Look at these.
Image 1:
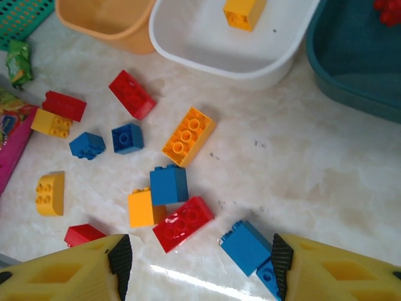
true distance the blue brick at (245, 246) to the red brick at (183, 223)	2.8 in.
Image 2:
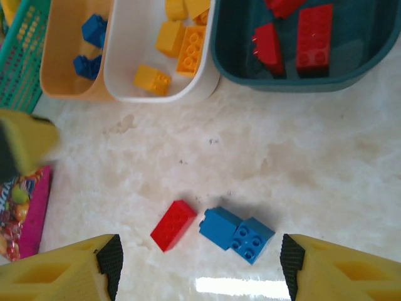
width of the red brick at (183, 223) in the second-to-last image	1.2 in.
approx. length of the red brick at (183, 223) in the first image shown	2.6 in.
